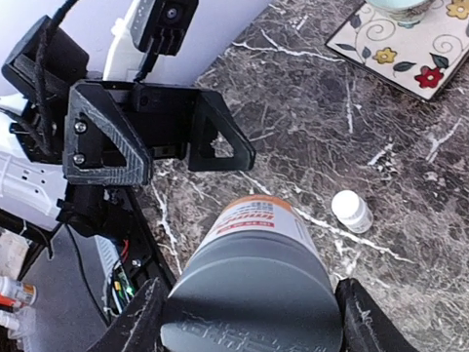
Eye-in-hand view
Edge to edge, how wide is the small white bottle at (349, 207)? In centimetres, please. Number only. 3.0
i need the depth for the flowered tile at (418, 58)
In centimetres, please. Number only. 41.2
